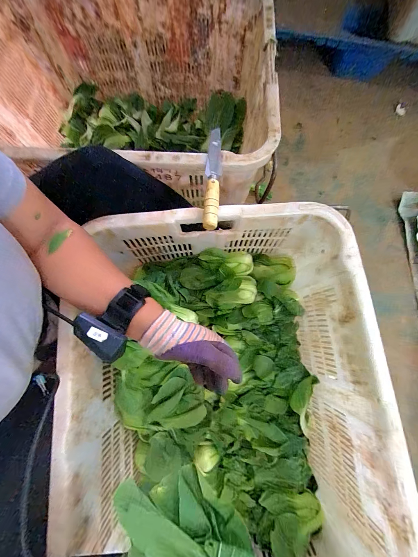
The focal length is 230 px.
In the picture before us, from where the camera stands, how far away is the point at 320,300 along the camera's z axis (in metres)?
0.473

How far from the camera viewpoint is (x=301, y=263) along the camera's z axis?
1.716 feet

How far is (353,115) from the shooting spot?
85.7cm

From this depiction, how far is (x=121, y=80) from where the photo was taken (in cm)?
70.2

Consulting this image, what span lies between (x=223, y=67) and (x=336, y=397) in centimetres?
89.7

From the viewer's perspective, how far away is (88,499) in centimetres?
34.8

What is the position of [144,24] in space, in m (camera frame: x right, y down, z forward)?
(-0.159, -0.628, 0.572)

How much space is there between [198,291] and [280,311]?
189 mm

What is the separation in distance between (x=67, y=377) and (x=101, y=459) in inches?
7.15

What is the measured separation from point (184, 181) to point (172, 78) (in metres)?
0.460

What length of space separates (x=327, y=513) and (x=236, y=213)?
0.622 meters

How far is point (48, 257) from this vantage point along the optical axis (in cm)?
29.3

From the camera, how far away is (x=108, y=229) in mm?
387

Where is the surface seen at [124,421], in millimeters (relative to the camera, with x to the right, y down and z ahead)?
(-172, 293, 474)

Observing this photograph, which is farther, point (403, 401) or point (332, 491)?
point (403, 401)

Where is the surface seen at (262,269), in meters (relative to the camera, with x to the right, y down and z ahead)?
(0.124, -0.021, 0.537)

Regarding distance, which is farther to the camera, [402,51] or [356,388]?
[402,51]

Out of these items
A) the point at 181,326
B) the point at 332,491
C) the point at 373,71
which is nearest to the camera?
the point at 181,326

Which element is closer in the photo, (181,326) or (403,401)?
(181,326)

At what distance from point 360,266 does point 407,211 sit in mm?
602

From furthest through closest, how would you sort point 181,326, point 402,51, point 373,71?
point 373,71 → point 402,51 → point 181,326

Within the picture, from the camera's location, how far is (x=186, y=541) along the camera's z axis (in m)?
0.209

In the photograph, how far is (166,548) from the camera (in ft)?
0.669
